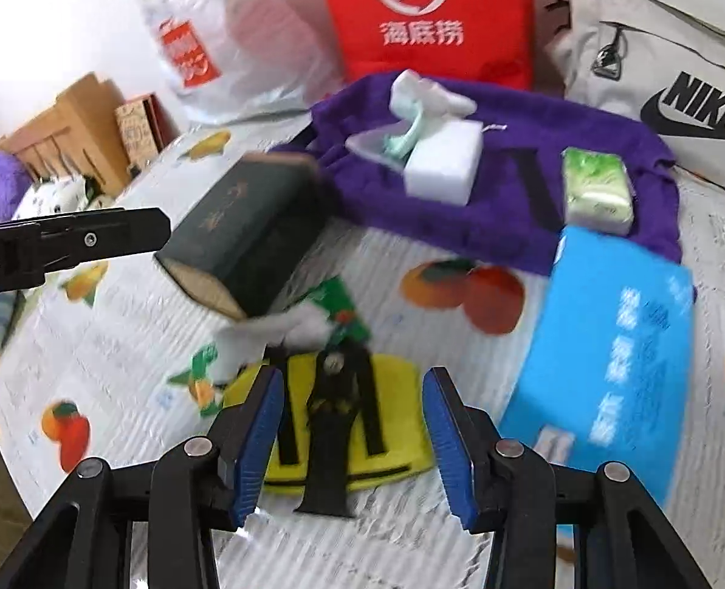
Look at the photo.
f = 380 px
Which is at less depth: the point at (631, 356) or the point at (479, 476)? point at (479, 476)
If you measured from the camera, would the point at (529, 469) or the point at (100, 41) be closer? point at (529, 469)
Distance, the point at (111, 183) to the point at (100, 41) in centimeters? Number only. 41.5
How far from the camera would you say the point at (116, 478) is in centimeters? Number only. 6.5
